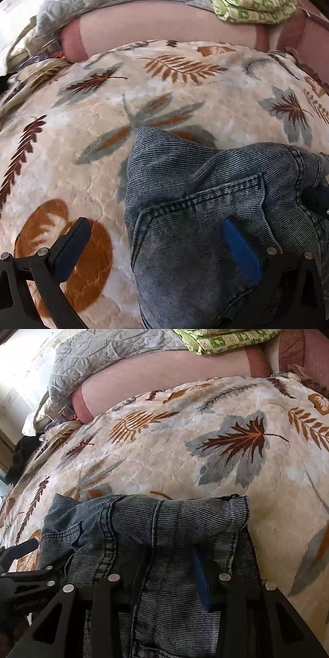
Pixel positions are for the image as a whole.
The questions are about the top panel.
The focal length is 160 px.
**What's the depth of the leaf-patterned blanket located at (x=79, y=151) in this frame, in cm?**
16.2cm.

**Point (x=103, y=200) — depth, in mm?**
131mm.

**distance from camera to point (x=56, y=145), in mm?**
168mm.

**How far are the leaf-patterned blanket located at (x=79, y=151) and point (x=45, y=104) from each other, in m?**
0.195m.

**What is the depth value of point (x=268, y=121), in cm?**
18.3cm.

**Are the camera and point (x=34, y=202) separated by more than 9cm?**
Yes.

